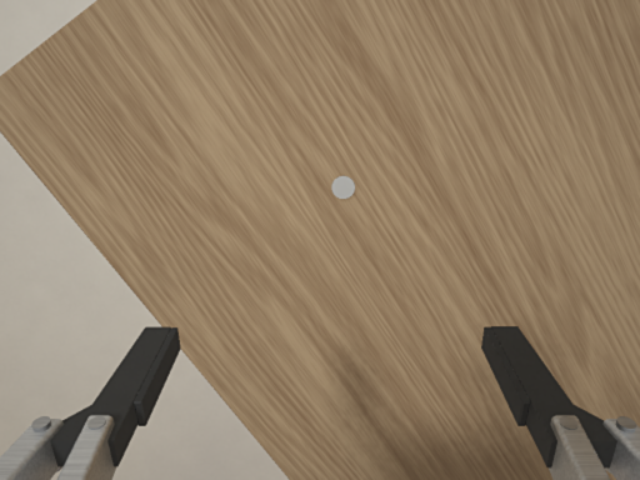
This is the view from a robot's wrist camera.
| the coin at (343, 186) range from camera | 399 millimeters. |
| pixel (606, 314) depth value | 434 millimeters. |
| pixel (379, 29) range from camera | 359 millimeters. |
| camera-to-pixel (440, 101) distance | 376 millimeters. |
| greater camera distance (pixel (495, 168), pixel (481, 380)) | Pixel (481, 380). |
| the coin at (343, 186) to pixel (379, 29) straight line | 117 millimeters. |
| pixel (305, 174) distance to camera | 398 millimeters. |
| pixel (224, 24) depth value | 361 millimeters. |
